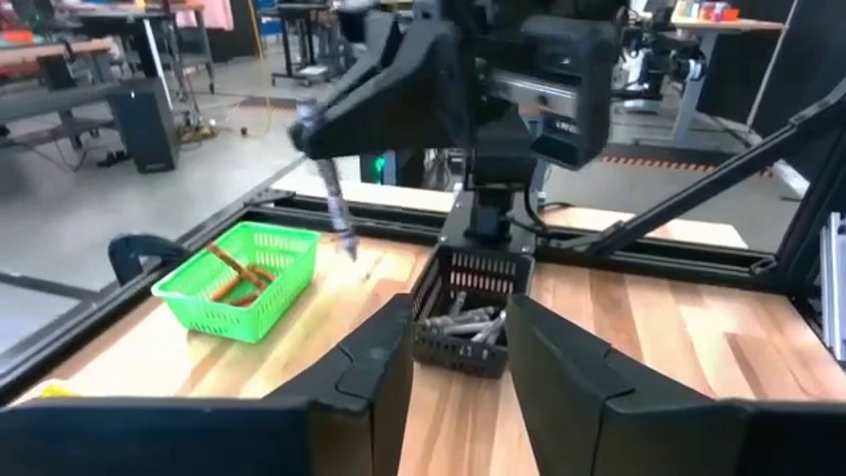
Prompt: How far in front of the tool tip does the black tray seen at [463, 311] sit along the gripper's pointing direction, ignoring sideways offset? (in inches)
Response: about 12.7 inches

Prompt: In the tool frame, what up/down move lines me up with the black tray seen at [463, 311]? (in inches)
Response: 7.0 inches down

